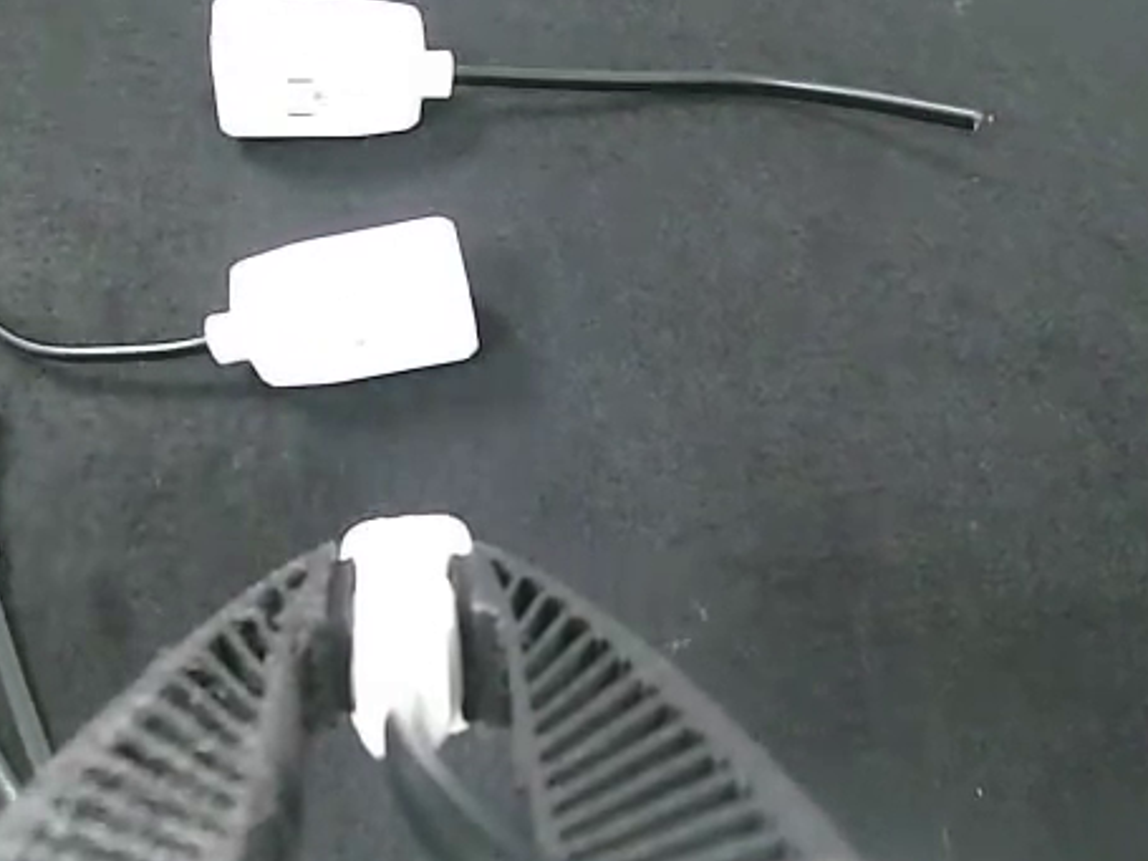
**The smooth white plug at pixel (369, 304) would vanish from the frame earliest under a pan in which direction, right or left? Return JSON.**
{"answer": "right"}

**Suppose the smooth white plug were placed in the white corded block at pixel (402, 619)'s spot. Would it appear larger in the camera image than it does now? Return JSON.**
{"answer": "yes"}

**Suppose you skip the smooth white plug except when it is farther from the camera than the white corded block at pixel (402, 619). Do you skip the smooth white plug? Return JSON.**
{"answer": "no"}

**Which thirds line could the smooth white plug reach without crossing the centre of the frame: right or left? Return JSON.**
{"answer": "left"}

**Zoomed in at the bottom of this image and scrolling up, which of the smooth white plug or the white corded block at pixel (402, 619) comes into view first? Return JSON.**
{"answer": "the white corded block"}

